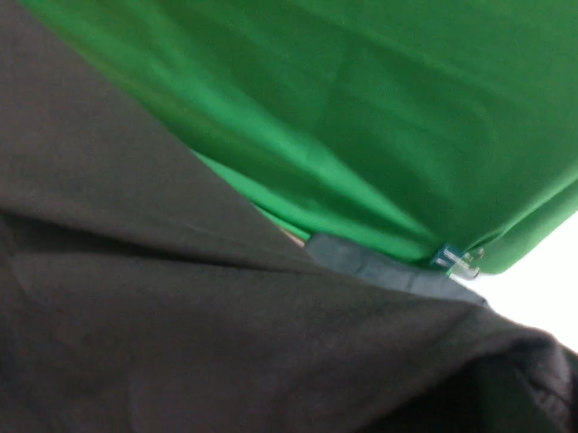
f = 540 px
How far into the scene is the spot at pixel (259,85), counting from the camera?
393 millimetres

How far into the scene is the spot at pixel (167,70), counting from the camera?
414 millimetres

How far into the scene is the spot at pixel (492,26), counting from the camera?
305 millimetres

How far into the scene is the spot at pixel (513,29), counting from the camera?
303 millimetres

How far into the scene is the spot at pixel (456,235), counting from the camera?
447 millimetres

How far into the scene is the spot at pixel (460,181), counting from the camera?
404 millimetres

